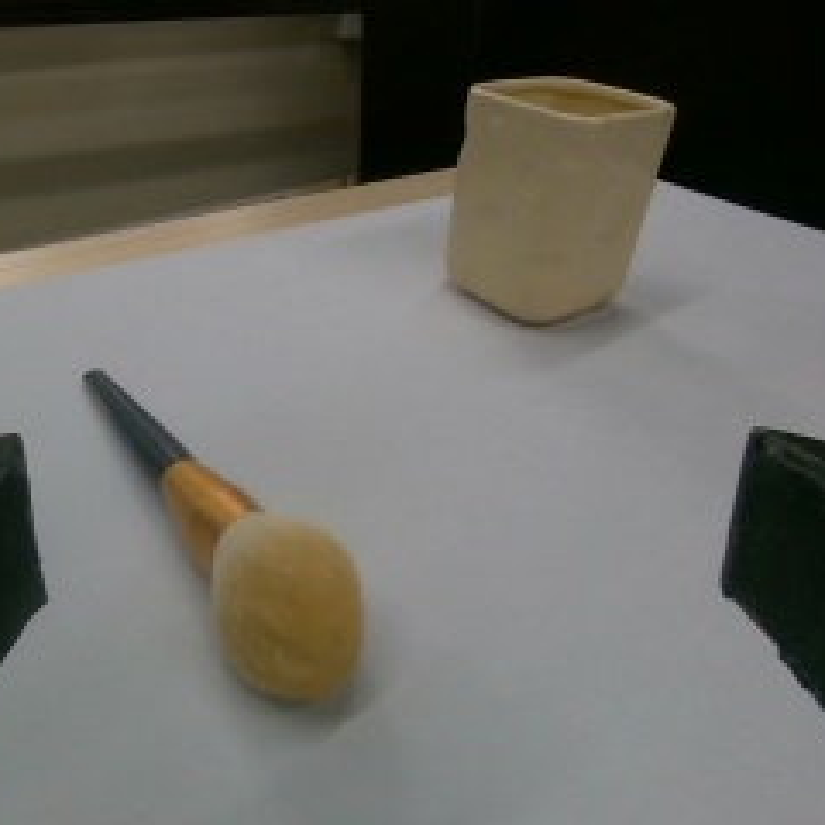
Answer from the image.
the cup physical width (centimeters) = 9.8
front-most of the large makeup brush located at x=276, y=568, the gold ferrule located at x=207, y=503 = large makeup brush
